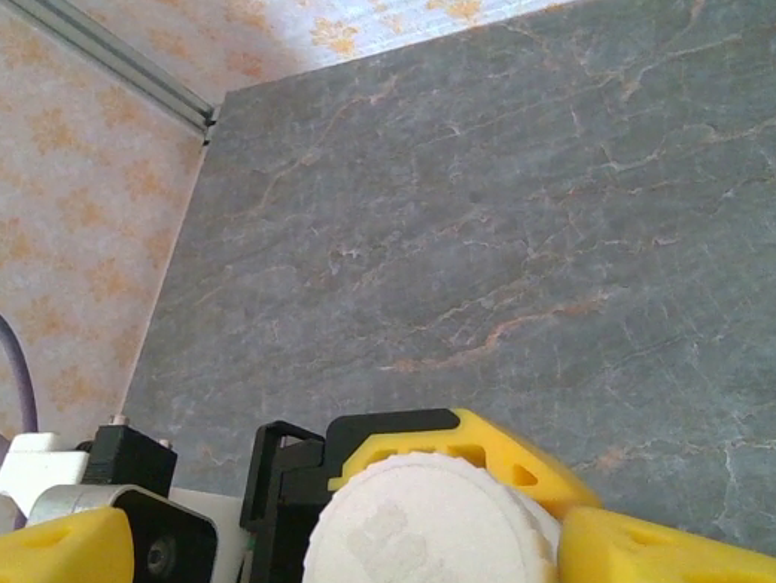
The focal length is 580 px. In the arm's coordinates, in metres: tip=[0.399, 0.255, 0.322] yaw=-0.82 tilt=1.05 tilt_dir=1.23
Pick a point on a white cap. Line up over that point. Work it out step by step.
White cap: at (431, 568)
Spot straight below the gripper: (377, 539)
Gap right in the picture ≈ 0.009 m
Gap up in the picture ≈ -0.005 m
Picture right, in the arm's axes = (cos(yaw), sin(yaw)) = (cos(-0.82), sin(-0.82)) = (0.682, -0.731)
Picture up, in the arm's axes = (-sin(yaw), cos(yaw)) = (0.731, 0.682)
Move = gap right * picture right + gap up * picture up = 0.009 * (0.682, -0.731) + (-0.005) * (0.731, 0.682) = (0.002, -0.010) m
Target = tip + move = (0.399, 0.255) + (0.002, -0.010) = (0.401, 0.245) m
Distance to move = sqrt(0.002^2 + (-0.010)^2) = 0.010 m
Lined up to begin with (within 0.02 m)? 0.010 < 0.02, so yes
